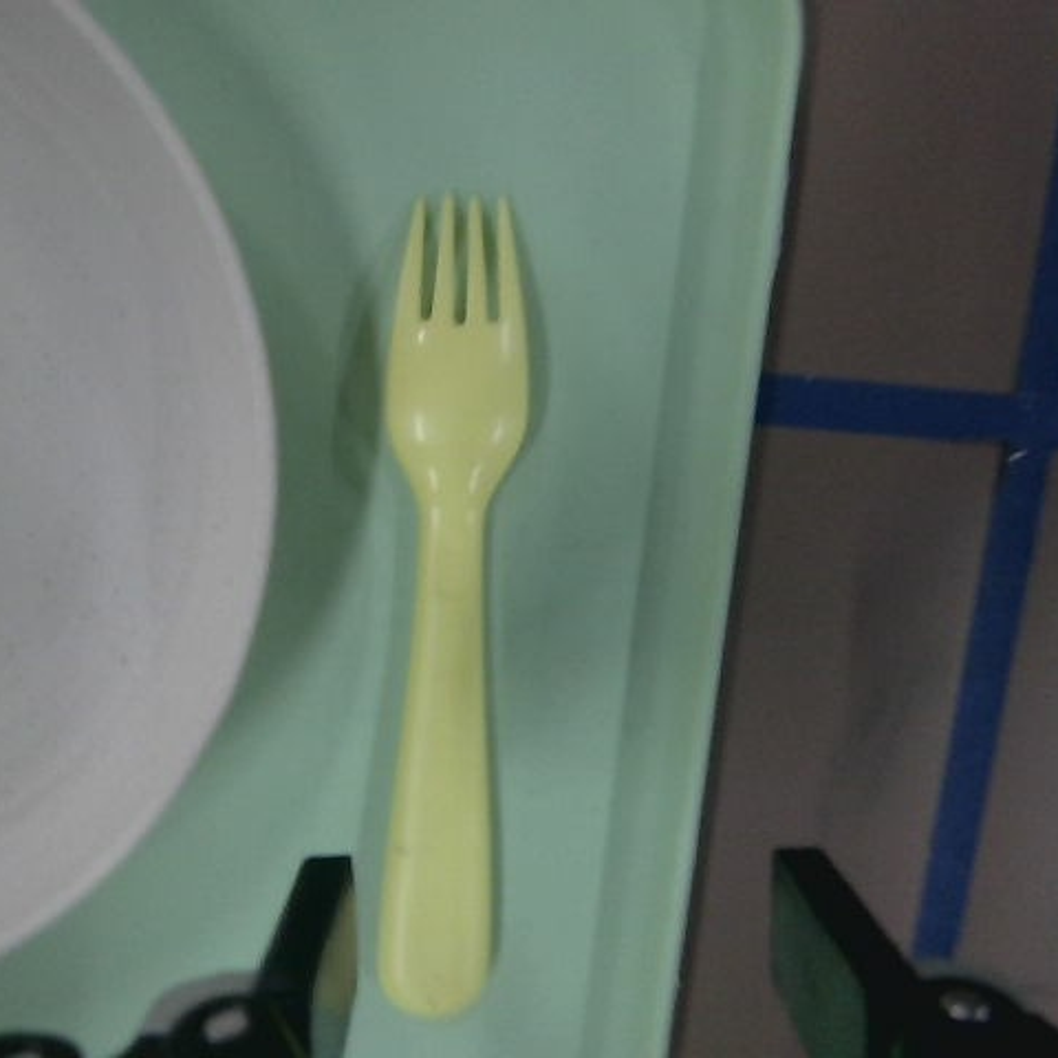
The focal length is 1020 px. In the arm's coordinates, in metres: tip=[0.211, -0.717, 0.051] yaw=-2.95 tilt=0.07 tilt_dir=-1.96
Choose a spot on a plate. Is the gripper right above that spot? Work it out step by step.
Plate: pixel (27, 419)
Where the gripper would land: (540, 815)
Error right in the image ≈ -0.094 m
Error up in the image ≈ 0.079 m
Image right, in the arm's axes = (cos(yaw), sin(yaw)) = (cos(-2.95), sin(-2.95)) = (-0.982, -0.190)
Image up, in the arm's axes = (-sin(yaw), cos(yaw)) = (0.190, -0.982)
Move = error right × image right + error up × image up = -0.094 × (-0.982, -0.190) + 0.079 × (0.190, -0.982) = (0.107, -0.060) m
Target = tip + move = (0.211, -0.717) + (0.107, -0.060) = (0.318, -0.777) m
Length of the move = √(0.107² + (-0.060)²) = 0.123 m
Lined up (within 0.02 m)? 0.123 ≥ 0.02, so no
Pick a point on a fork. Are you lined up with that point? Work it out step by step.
Fork: pixel (459, 362)
Where the gripper would land: (540, 815)
Error right in the image ≈ -0.014 m
Error up in the image ≈ 0.087 m
Image right, in the arm's axes = (cos(yaw), sin(yaw)) = (cos(-2.95), sin(-2.95)) = (-0.982, -0.190)
Image up, in the arm's axes = (-sin(yaw), cos(yaw)) = (0.190, -0.982)
Move = error right × image right + error up × image up = -0.014 × (-0.982, -0.190) + 0.087 × (0.190, -0.982) = (0.030, -0.083) m
Target = tip + move = (0.211, -0.717) + (0.030, -0.083) = (0.241, -0.800) m
Length of the move = √(0.030² + (-0.083)²) = 0.088 m
Lined up (within 0.02 m)? 0.088 ≥ 0.02, so no
